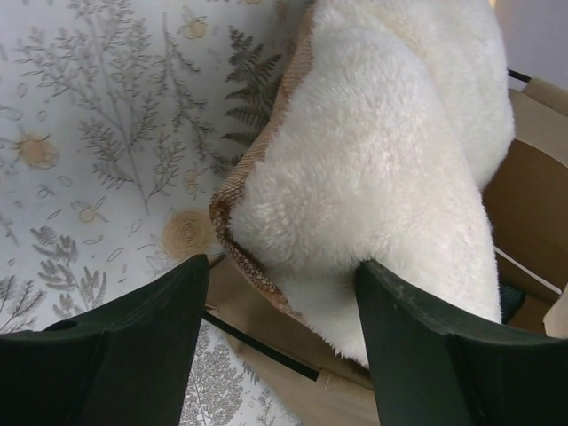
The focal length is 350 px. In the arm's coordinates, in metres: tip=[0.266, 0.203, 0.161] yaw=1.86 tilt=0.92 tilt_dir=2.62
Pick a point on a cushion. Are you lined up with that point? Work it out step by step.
Cushion: pixel (382, 169)
Where the gripper would land if lowered vertically: (281, 261)
Gap right in the image: about 0.032 m
Gap up in the image: about 0.038 m
Image right, in the arm's axes = (cos(yaw), sin(yaw)) = (cos(1.86), sin(1.86)) = (-0.285, 0.958)
Image up, in the arm's axes = (-sin(yaw), cos(yaw)) = (-0.958, -0.285)
Move = gap right * image right + gap up * image up = 0.032 * (-0.285, 0.958) + 0.038 * (-0.958, -0.285) = (-0.046, 0.020) m
Goal = tip + move = (0.266, 0.203) + (-0.046, 0.020) = (0.220, 0.223) m
Distance to move = sqrt((-0.046)^2 + 0.020^2) = 0.050 m
Lined up (within 0.02 m)? 0.050 >= 0.02, so no
